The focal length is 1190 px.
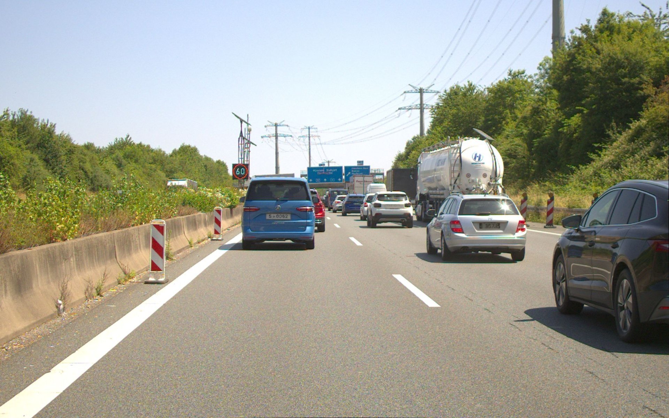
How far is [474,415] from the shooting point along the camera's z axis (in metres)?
8.13

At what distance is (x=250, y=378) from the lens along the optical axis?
31.8 ft

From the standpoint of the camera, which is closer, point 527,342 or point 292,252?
point 527,342

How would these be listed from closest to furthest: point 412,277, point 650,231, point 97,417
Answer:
1. point 97,417
2. point 650,231
3. point 412,277

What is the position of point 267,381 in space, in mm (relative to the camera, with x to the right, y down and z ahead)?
(-515, 1396, 9473)

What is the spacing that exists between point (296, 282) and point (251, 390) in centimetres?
1064

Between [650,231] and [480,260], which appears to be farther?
[480,260]

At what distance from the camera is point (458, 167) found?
167 feet

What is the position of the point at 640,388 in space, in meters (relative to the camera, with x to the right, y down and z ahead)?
(2.38, 1.41, 9.23)

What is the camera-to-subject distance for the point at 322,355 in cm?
1095

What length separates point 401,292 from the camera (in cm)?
1759

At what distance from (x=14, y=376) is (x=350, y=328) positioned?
177 inches

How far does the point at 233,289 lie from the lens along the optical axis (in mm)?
18015

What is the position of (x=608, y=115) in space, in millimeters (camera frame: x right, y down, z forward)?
(17419, -5577, 75190)

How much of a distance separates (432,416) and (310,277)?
12.5m

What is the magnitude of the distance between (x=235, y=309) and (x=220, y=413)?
707 centimetres

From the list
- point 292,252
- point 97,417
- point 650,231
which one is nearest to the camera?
point 97,417

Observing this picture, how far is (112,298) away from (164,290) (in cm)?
131

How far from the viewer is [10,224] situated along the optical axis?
13386 mm

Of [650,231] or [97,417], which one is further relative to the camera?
[650,231]

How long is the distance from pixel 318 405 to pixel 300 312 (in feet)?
20.7

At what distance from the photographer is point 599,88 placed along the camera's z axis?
75832 mm

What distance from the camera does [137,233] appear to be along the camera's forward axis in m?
21.2
